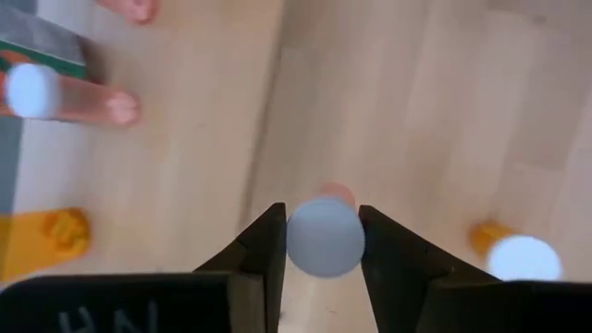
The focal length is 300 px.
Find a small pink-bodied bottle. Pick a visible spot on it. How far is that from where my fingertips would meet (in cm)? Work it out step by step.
Where the fingertips would meet: at (326, 222), depth ≈ 11.0 cm
Small pink-bodied bottle: at (46, 95), depth ≈ 14.8 cm
Forward = object depth - fingertip depth = 14.8 - 11.0 = 3.8 cm
Right of the fingertips ≈ -13.6 cm
Down from the fingertips ≈ -5.6 cm
Total distance = √(forward² + right² + down²) = √(3.8² + (-13.6)² + (-5.6)²) = 15.2 cm
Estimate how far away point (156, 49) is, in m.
0.194
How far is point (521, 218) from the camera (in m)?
0.271
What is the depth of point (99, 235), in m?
0.211
